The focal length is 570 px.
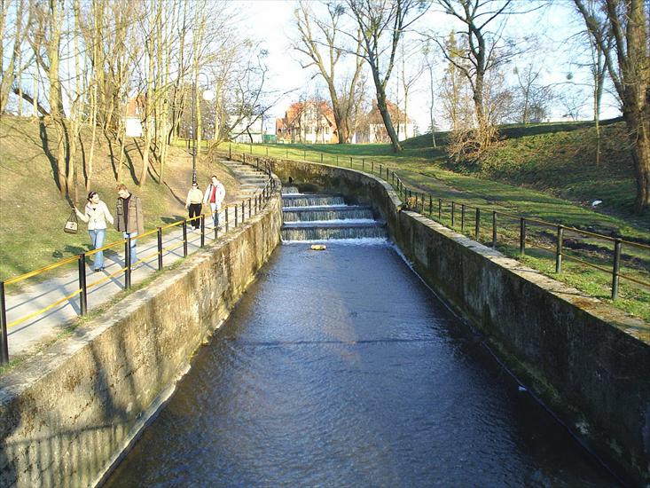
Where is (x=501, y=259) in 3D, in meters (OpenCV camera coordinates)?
(3.44, 0.30, 11.16)

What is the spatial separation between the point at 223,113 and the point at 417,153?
16.4m

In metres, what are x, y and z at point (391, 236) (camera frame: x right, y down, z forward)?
(2.69, -0.31, 23.19)

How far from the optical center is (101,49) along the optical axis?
776 inches

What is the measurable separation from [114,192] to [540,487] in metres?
19.3

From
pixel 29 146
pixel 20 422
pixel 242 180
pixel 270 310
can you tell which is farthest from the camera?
pixel 242 180

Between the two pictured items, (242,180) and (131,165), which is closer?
(131,165)

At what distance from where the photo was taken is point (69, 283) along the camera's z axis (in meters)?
10.4

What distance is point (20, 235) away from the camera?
48.8 feet

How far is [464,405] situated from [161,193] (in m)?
18.9

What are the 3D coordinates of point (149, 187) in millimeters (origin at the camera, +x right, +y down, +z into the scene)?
(-7544, -2420, 24609)

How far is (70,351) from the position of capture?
5.85 metres

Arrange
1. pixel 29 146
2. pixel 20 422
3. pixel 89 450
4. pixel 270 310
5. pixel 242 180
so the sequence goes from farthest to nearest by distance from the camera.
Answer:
1. pixel 242 180
2. pixel 29 146
3. pixel 270 310
4. pixel 89 450
5. pixel 20 422

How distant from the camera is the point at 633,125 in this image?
675 inches

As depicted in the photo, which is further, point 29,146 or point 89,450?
point 29,146

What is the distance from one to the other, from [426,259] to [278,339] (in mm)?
6910

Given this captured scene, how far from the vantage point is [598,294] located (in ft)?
27.0

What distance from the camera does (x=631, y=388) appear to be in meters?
6.26

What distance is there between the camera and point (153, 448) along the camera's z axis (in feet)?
23.7

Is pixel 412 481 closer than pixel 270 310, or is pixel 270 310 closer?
pixel 412 481

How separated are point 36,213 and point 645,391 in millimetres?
16492

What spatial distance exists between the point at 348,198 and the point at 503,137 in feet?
38.8

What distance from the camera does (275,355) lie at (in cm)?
1049
